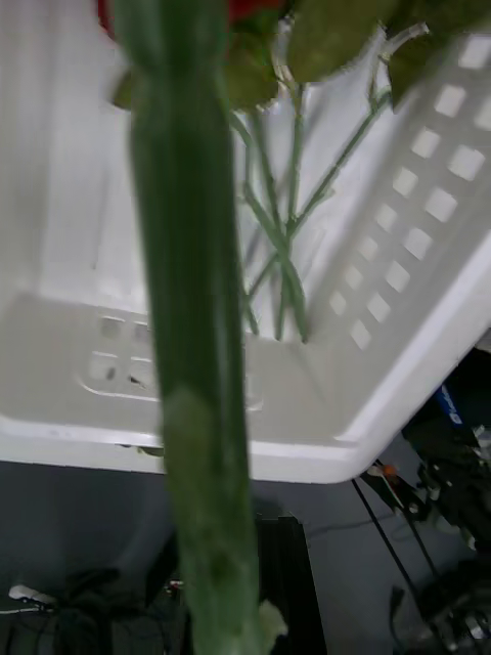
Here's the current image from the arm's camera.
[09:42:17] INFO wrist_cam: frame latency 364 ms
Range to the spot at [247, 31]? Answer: 18.3 cm
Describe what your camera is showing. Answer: A thick green stem, close up and blurry, crosses in front of a white plastic basket holding several thinner green stems, with dark clutter and cables on a grey surface beyond it.
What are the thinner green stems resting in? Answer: A white plastic basket
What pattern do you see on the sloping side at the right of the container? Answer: It has rows of small square holes.
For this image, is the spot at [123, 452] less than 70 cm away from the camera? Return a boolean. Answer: true
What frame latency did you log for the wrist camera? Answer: The logged frame latency was 364 ms.
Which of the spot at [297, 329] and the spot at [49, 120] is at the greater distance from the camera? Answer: the spot at [297, 329]
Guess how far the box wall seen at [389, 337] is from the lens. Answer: 26.3 cm
